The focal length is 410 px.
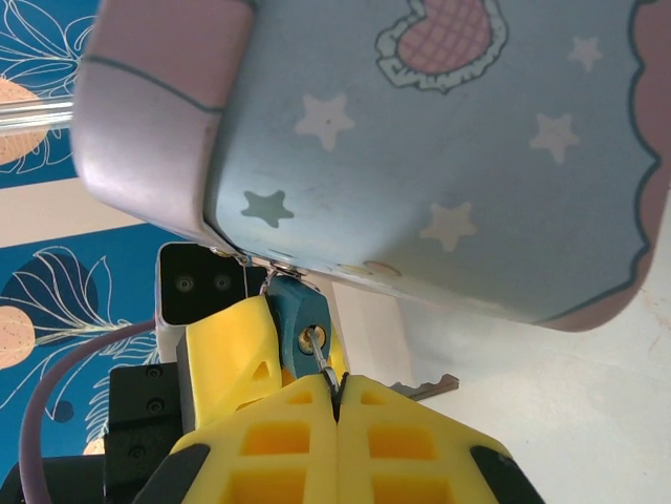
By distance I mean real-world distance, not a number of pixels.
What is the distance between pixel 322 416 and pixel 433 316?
0.740 ft

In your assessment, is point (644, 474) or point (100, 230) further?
point (100, 230)

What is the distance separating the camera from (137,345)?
71.7 cm

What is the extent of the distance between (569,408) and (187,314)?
170mm

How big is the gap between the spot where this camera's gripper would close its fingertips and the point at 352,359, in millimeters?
570

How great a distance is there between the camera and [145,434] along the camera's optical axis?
155mm

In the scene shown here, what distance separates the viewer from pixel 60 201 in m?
0.74

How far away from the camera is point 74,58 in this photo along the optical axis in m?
0.67

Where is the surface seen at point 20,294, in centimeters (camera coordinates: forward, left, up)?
(70.6, 54.1, -7.7)

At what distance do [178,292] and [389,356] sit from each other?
274 mm

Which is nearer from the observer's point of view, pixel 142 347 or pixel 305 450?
pixel 305 450

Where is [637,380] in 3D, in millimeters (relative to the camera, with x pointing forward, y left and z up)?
(128, -96, -41)

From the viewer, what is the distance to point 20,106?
2.422 ft

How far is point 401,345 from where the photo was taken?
1.232 ft

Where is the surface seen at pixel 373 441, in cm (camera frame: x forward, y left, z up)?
(6.9, -0.7, -3.2)

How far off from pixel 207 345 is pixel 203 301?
0.264 ft

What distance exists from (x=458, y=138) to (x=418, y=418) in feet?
0.16

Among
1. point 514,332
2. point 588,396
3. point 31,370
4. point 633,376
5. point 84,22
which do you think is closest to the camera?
point 633,376

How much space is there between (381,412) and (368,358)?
46.9cm

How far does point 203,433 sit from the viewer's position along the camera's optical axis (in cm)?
6.7

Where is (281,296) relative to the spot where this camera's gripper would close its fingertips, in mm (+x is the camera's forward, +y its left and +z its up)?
(30, 17, 20)

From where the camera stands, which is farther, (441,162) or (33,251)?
(33,251)

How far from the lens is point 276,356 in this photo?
11.5 centimetres

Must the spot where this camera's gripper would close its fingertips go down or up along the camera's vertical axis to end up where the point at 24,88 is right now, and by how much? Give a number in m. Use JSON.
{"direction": "up", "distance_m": 0.315}

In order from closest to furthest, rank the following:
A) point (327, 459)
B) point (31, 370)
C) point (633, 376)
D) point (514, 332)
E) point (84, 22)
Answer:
point (327, 459) → point (633, 376) → point (514, 332) → point (84, 22) → point (31, 370)

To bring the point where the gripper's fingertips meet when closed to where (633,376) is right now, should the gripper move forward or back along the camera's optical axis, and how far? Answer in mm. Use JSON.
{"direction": "forward", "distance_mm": 36}

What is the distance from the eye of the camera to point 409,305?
0.33 m
